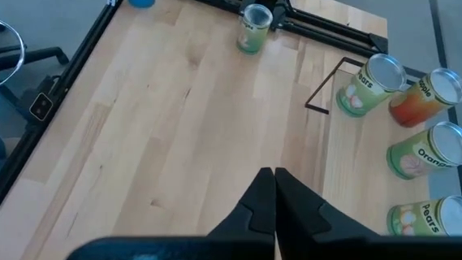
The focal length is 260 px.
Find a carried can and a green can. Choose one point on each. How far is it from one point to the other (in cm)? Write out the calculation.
Carried can: pixel (449, 215), depth: about 33.9 cm
Green can: pixel (436, 149), depth: about 37.9 cm
Difference in the image plane: about 8.5 cm
Depth difference = 37.9 - 33.9 = 4.0 cm
Distance = sqrt(difference in the image plane^2 + depth difference^2) = sqrt(8.5^2 + 4.0^2) = 9.4 cm
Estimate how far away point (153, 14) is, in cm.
66.6
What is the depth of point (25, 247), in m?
0.431
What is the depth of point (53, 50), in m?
1.415
